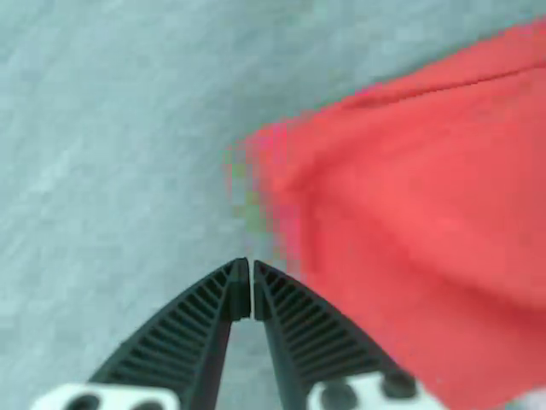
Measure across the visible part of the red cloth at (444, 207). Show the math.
Physical span ≈ 15.9 cm
Edges: (393, 81), (519, 393)
Apparent span = √((519 - 393)² + (393 - 81)²) = 336 px
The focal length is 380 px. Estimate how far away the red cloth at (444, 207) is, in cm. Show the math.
Distance = focal length × physical span / apparent span = 380 × 15.9 / 336 = 18.0 cm
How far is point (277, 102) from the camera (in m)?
0.194
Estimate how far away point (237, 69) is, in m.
0.195
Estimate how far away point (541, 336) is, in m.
0.178
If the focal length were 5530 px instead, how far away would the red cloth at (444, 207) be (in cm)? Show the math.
Distance = focal length × physical span / apparent span = 5530 × 15.9 / 336 = 261.7 cm
